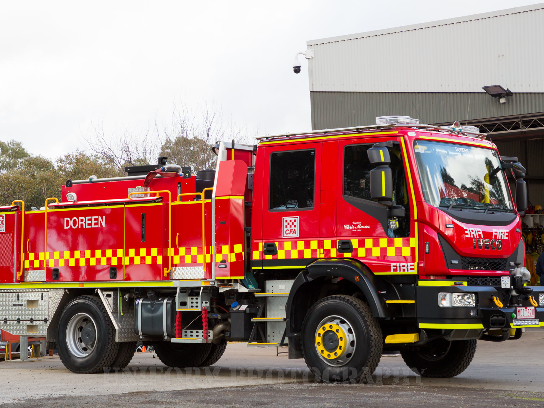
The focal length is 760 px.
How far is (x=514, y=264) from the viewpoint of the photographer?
30.1ft

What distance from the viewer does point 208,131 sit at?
30787 millimetres

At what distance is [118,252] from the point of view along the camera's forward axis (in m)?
11.0

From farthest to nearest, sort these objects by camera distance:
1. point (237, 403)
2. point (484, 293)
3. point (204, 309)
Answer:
1. point (204, 309)
2. point (484, 293)
3. point (237, 403)

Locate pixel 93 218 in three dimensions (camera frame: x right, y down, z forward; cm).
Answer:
(-264, 22, 1131)

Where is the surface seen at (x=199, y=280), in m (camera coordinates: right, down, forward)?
(-0.98, 1.03, 10.34)

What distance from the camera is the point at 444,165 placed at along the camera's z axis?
29.6ft

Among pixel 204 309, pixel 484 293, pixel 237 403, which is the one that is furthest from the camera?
pixel 204 309

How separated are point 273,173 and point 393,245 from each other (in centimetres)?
188

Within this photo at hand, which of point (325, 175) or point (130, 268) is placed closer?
point (325, 175)

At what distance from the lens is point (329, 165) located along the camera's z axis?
30.5ft

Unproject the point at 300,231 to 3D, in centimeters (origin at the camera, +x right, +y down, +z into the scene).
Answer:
(35, 34, 939)

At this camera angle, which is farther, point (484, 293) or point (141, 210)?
point (141, 210)

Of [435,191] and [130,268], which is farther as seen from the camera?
[130,268]

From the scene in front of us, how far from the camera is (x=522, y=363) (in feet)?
40.2

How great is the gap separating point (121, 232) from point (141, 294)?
37.9 inches

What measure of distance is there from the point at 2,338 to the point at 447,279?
44.8 feet

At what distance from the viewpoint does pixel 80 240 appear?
11.4m

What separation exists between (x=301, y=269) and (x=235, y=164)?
1731 mm

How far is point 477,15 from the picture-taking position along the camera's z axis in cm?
1779

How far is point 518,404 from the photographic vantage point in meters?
7.34

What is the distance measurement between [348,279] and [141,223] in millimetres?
3402

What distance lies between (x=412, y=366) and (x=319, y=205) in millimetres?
2841
